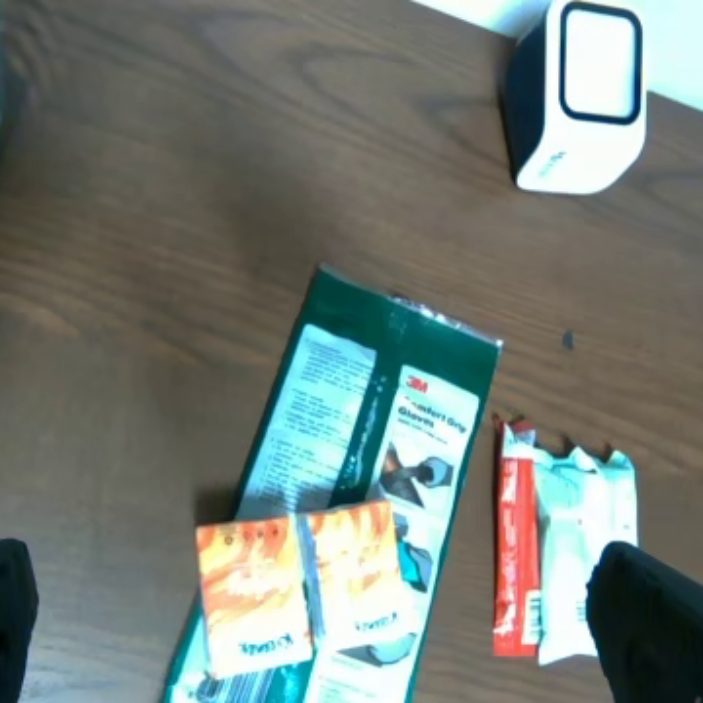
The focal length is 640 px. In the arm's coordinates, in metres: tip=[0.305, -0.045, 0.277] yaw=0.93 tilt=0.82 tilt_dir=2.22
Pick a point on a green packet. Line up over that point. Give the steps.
Green packet: at (370, 422)
Where the gripper would land: (160, 565)
Offset right in the picture ≈ 0.123 m
Offset up in the picture ≈ 0.088 m
Picture right, in the arm's axes = (cos(yaw), sin(yaw)) = (cos(0.93), sin(0.93)) = (0.598, 0.802)
Picture up, in the arm's axes = (-sin(yaw), cos(yaw)) = (-0.802, 0.598)
Move = offset right * picture right + offset up * picture up = 0.123 * (0.598, 0.802) + 0.088 * (-0.802, 0.598) = (0.003, 0.151) m
Target = tip + move = (0.305, -0.045) + (0.003, 0.151) = (0.308, 0.106) m
Length of the move = sqrt(0.003^2 + 0.151^2) = 0.151 m
Lined up before moving (within 0.02 m)? 0.151 >= 0.02, so no
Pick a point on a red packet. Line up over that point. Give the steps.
Red packet: at (518, 606)
Where the gripper would land: (160, 565)
Offset right in the picture ≈ 0.220 m
Offset up in the picture ≈ -0.023 m
Picture right, in the arm's axes = (cos(yaw), sin(yaw)) = (cos(0.93), sin(0.93)) = (0.598, 0.802)
Picture up, in the arm's axes = (-sin(yaw), cos(yaw)) = (-0.802, 0.598)
Move = offset right * picture right + offset up * picture up = 0.220 * (0.598, 0.802) + (-0.023) * (-0.802, 0.598) = (0.150, 0.163) m
Target = tip + move = (0.305, -0.045) + (0.150, 0.163) = (0.455, 0.118) m
Length of the move = sqrt(0.150^2 + 0.163^2) = 0.222 m
Lined up before moving (within 0.02 m)? 0.222 >= 0.02, so no
